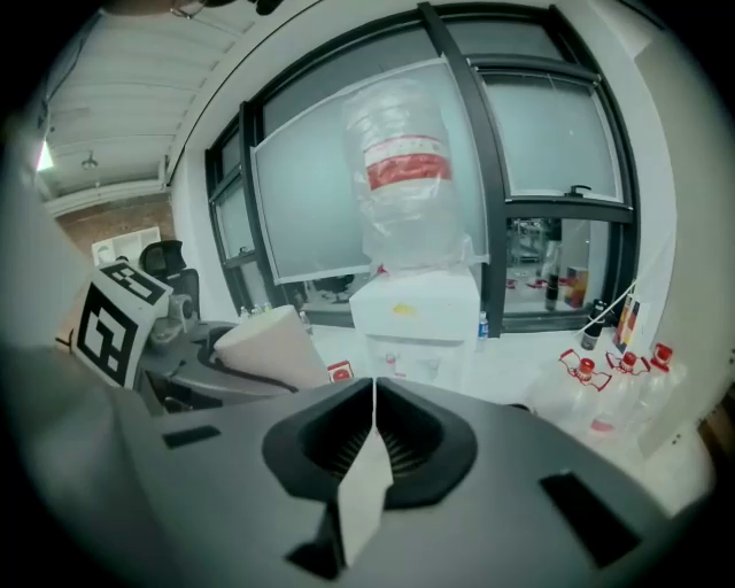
### For my depth test, please say which of the dispenser near (415, 309) and the cup near (270, 341) is the farther object.
The dispenser is further away.

### For my depth test, please say which of the spot at (527, 368) and the spot at (250, 191) is the farther object.
The spot at (250, 191) is further away.

### For my depth test, please say which of the spot at (257, 364) and the spot at (306, 188) is the farther object.
The spot at (306, 188) is further away.

